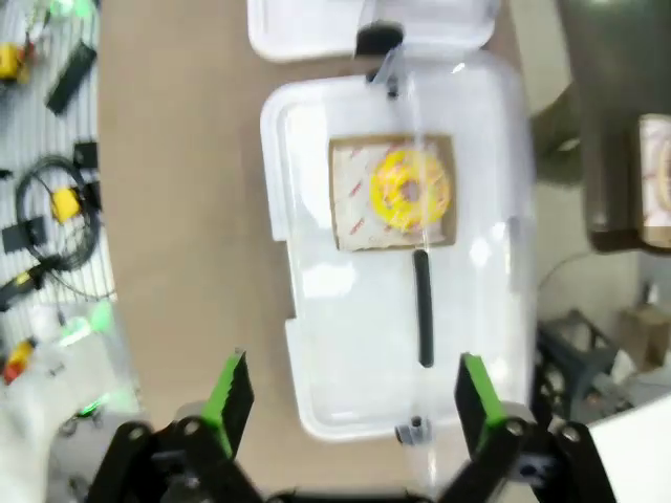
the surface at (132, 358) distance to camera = 0.51 meters
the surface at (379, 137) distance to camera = 0.43 meters
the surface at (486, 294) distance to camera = 0.47 meters
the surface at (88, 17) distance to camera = 0.54 meters
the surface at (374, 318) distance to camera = 0.48 meters
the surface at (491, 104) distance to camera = 0.42 meters
